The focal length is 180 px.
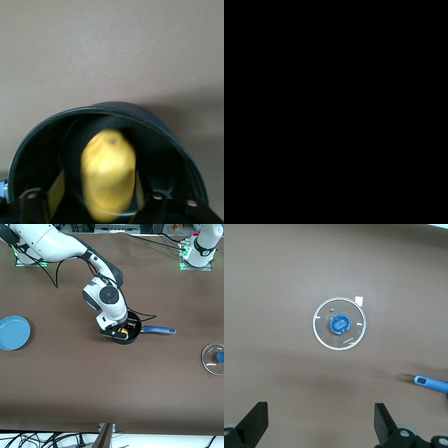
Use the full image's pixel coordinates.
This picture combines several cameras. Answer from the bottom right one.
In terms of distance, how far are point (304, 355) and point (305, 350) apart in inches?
0.70

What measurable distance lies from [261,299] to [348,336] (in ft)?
1.00

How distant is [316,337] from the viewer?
59.0 cm

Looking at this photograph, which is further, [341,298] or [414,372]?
[414,372]

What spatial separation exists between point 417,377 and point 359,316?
25.3 cm

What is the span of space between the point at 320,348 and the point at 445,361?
1.426 feet

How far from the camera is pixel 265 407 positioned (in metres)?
0.14

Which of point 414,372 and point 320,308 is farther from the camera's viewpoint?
point 414,372

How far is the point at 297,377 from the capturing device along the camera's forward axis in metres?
0.60

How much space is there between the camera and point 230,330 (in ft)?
1.88

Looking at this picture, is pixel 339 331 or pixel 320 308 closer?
pixel 339 331

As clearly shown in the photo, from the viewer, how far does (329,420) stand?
620mm

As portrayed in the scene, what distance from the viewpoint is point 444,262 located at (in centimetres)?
59.3

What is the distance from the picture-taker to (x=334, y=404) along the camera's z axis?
61.6cm

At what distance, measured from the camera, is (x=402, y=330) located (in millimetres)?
606

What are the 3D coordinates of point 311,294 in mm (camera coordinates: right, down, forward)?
(-79, -132, 578)

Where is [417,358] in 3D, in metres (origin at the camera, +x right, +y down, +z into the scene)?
(0.279, 0.077, 0.618)
